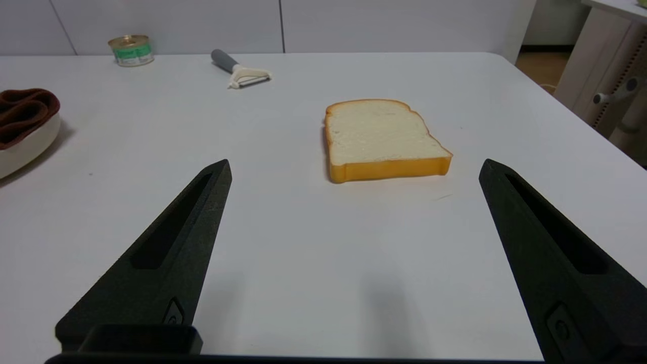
Query: Tell me whether the point at (257, 251) is closer to the camera than the point at (175, 228).
Result: no
Query: Which sits further from the lens, the point at (106, 57) or the point at (390, 340)? Use a full sentence.
Result: Seen from the camera, of the point at (390, 340) and the point at (106, 57) the further one is the point at (106, 57).
Query: How far into the scene is the point at (505, 96), counting from the camera (cm)? A rough figure will do. Use a full sentence.
Result: The depth of the point at (505, 96) is 46 cm.
